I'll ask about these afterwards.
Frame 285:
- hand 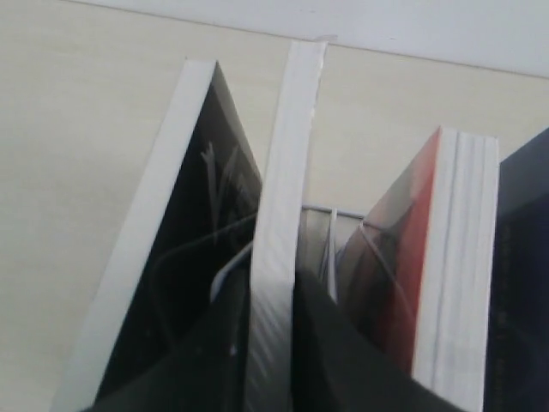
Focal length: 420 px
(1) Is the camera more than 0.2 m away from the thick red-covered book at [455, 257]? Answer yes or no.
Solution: No
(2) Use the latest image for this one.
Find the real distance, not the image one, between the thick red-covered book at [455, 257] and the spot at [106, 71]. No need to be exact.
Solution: 0.37 m
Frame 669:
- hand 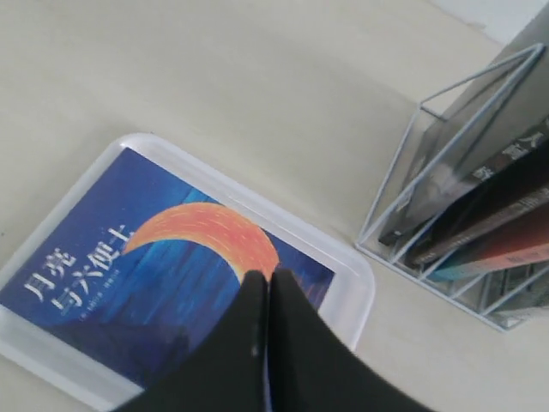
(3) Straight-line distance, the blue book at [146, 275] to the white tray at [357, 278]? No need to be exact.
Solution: 0.18 m
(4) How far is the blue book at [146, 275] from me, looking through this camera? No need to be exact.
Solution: 0.33 m
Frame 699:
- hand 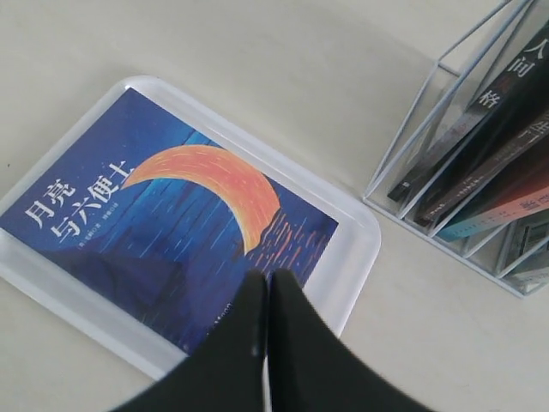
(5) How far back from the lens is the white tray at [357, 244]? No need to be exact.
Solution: 0.35 m
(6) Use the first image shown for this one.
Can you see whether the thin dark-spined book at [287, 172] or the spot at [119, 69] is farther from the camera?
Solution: The spot at [119, 69]
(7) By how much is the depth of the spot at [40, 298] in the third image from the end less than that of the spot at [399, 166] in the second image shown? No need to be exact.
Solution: 0.12 m
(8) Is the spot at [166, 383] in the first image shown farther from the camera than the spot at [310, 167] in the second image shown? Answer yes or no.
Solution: No
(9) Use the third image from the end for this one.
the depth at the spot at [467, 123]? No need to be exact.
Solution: 0.35 m
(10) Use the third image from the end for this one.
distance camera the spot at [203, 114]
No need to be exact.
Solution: 0.13 m
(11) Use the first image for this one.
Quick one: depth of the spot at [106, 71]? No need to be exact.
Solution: 0.40 m
